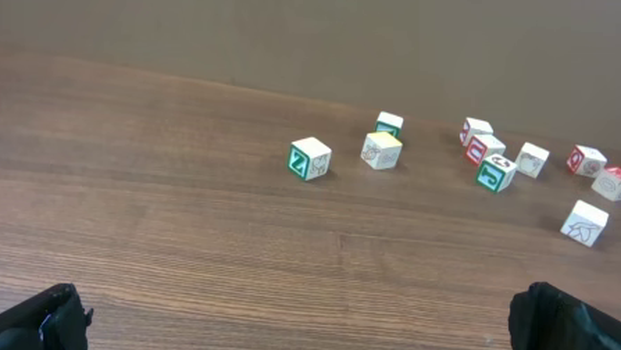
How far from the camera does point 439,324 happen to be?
336mm

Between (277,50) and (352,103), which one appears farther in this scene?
(352,103)

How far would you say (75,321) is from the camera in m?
0.094

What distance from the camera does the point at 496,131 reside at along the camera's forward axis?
26.15 inches

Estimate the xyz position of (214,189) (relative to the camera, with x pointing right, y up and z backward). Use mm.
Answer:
(-88, -13, -414)

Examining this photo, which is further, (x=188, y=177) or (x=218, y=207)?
(x=188, y=177)

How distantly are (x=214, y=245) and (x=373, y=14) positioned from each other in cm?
37.2

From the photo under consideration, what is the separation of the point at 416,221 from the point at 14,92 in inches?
17.78

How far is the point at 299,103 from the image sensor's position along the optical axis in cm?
60.7

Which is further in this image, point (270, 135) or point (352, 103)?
point (352, 103)

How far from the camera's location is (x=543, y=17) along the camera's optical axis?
0.578 meters

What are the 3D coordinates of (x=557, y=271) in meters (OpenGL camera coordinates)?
(0.224, -0.087, -0.414)

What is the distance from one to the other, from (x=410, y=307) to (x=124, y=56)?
48.4cm

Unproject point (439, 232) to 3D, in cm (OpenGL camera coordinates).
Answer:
(12.1, -5.4, -42.8)

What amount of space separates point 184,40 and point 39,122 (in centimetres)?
21.5

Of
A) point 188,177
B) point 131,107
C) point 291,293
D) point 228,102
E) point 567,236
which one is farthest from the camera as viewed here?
point 228,102

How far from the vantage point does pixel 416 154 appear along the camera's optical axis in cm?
54.9

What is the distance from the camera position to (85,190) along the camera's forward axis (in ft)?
1.235

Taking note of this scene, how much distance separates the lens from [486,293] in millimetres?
372

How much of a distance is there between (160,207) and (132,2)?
1.041 feet

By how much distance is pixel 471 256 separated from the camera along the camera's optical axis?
40.8 centimetres

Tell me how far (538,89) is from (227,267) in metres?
0.523

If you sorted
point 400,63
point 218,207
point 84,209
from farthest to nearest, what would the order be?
point 400,63 → point 218,207 → point 84,209
